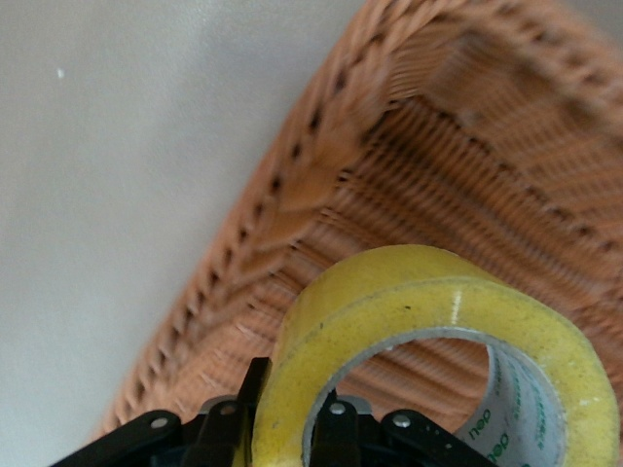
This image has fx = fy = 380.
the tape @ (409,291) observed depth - 0.101 metres.
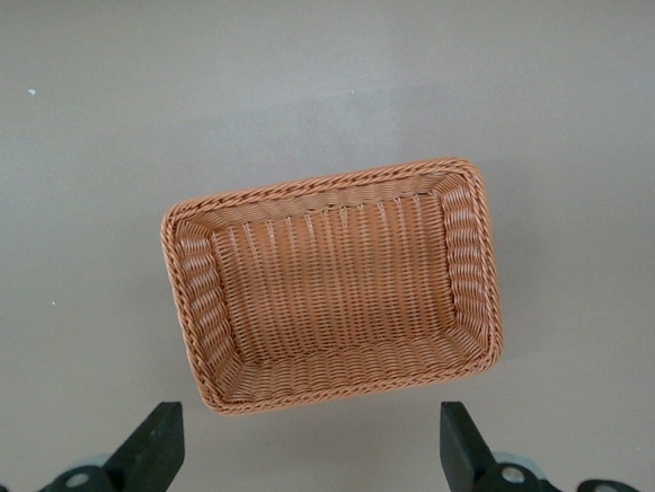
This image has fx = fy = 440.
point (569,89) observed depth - 0.464 metres.
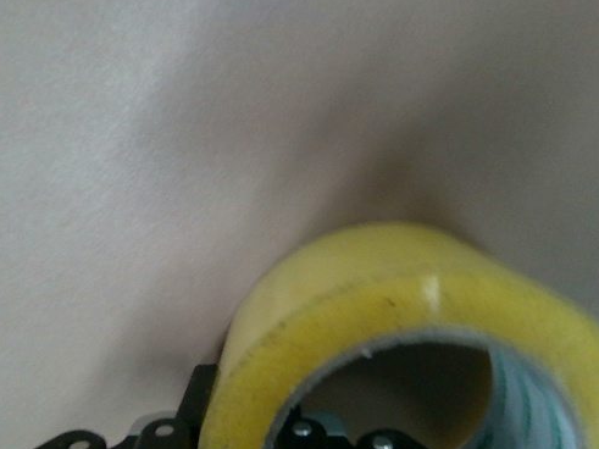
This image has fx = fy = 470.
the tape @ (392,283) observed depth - 0.102 metres.
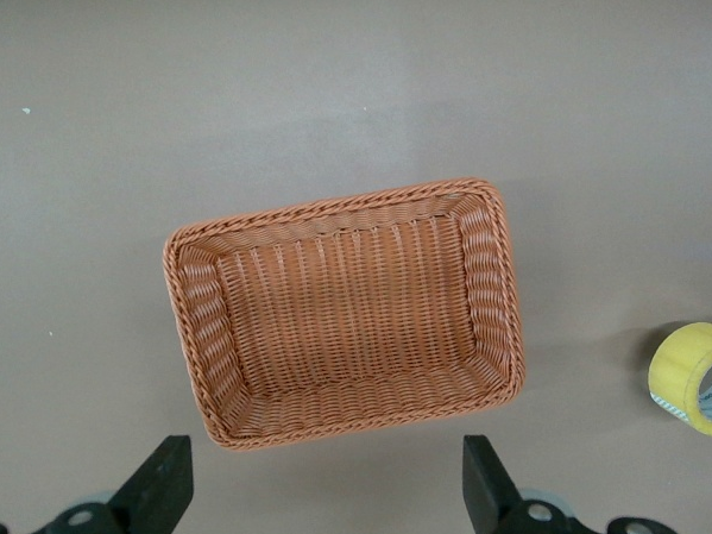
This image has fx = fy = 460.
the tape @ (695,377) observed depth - 0.448 metres.
